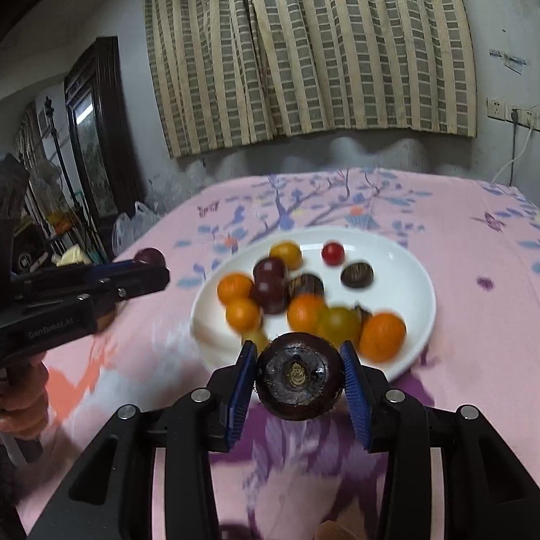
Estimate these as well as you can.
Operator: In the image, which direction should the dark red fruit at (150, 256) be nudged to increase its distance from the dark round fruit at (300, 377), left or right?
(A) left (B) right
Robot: A
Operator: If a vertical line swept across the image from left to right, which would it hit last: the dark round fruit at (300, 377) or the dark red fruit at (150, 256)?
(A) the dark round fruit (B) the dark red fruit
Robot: A
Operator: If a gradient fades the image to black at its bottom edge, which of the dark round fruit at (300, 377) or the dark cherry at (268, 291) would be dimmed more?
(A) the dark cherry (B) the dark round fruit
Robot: B
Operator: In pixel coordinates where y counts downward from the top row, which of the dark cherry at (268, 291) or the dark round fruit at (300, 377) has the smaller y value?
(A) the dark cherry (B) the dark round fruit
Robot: A
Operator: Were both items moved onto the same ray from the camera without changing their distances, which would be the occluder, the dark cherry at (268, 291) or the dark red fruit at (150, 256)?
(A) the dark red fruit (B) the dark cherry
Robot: A
